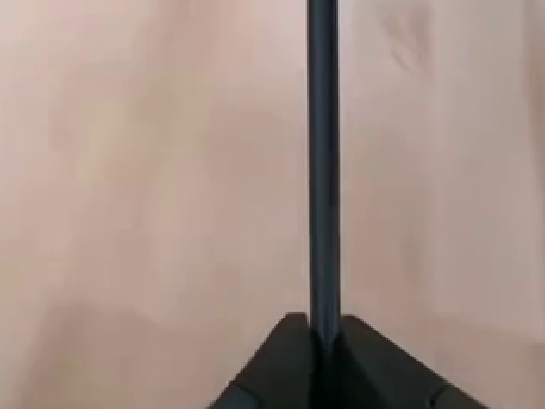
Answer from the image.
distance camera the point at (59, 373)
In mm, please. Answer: 116
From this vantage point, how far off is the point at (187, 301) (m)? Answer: 0.132
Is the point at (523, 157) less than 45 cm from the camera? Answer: yes
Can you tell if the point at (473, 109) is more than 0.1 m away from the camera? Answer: yes
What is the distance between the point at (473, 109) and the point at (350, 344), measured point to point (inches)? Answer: 5.3
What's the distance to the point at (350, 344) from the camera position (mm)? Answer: 88
